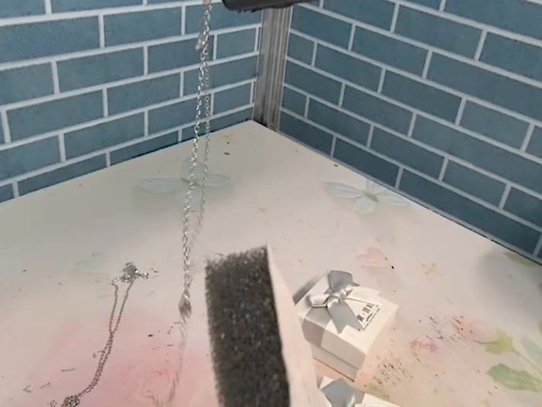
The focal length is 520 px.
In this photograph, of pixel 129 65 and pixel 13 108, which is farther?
pixel 129 65

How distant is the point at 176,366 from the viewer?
42.3 centimetres

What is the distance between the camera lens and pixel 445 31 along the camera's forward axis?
667 millimetres

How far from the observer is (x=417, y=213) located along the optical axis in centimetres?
66.7

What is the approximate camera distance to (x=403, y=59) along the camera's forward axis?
71.6 cm

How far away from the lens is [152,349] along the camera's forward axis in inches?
17.13

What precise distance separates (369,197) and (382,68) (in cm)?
18.6

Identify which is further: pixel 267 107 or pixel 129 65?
pixel 267 107

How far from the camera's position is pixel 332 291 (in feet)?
1.501

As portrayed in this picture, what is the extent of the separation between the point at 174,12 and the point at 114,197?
24.3 cm

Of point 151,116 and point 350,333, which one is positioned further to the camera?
point 151,116

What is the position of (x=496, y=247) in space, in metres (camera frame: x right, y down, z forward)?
(0.279, 0.053, 0.625)

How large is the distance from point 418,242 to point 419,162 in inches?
6.78

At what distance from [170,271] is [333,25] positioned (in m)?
0.442

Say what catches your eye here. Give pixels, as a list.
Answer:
- silver necklace (202, 89)
- black foam insert (257, 370)

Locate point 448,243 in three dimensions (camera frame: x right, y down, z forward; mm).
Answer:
(215, 48, 616)

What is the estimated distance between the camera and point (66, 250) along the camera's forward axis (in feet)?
1.732

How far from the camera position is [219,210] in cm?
61.6
